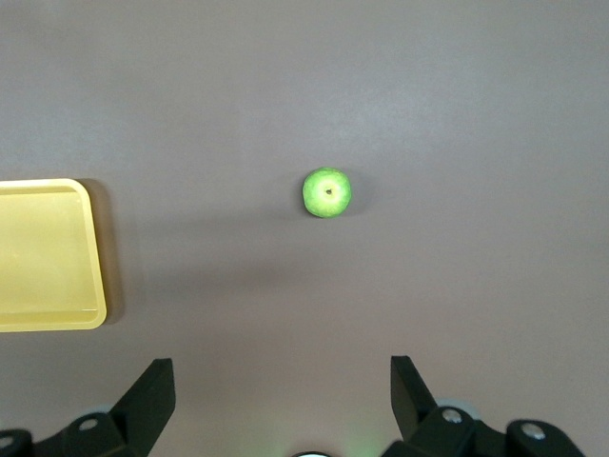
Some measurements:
I want to know how far the apple near (326, 188) is from the camera. I need it in centimetres.
54.7 cm.
gripper has to go left to reach the apple near (326, 188)? True or false?
False.
Vertically, in the tool's frame, how far is it from the tool tip's line to the apple near (326, 188), in centimetres?
7.7 cm up.
